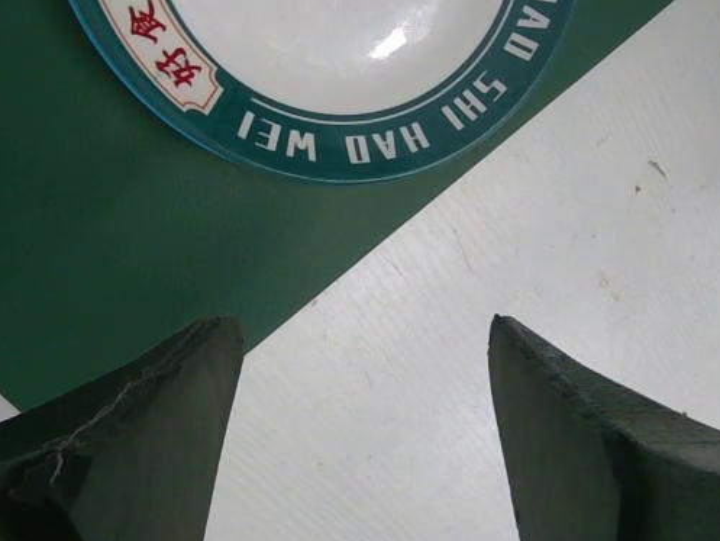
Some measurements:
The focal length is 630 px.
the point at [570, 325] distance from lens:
13.5 in
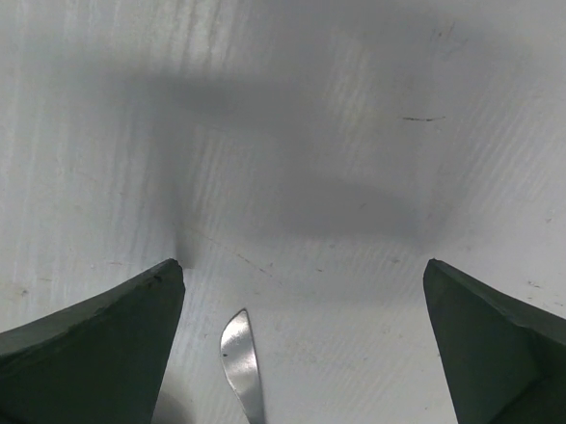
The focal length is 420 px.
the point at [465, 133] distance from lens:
5.3 in
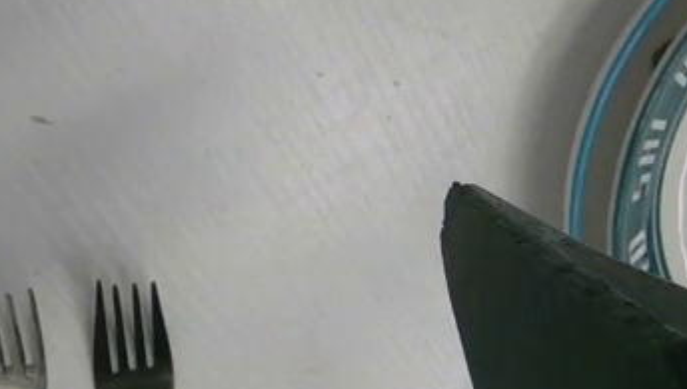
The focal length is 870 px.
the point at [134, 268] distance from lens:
11.1 in
